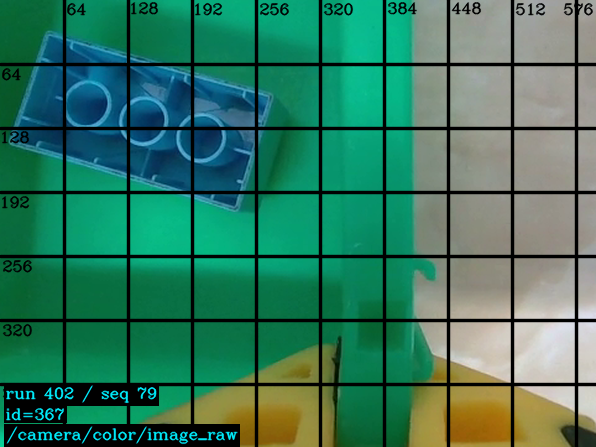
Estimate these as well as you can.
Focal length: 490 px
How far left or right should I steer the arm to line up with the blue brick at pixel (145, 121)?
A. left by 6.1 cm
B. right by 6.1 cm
A

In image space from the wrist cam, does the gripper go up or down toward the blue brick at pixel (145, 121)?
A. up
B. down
A

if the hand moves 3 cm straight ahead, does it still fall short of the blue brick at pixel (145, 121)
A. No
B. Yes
B

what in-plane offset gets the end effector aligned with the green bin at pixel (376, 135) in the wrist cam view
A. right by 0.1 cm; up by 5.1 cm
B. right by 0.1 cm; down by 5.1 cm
A

